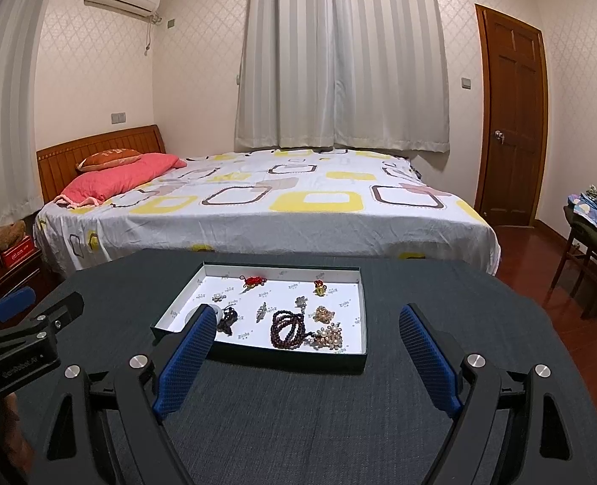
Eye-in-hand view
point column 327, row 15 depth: 5 ft
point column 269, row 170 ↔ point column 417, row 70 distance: 5 ft
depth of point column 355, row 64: 5 ft
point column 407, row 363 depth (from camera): 1 ft
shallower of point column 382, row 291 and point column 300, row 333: Point column 300, row 333
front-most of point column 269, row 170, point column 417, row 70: Point column 269, row 170
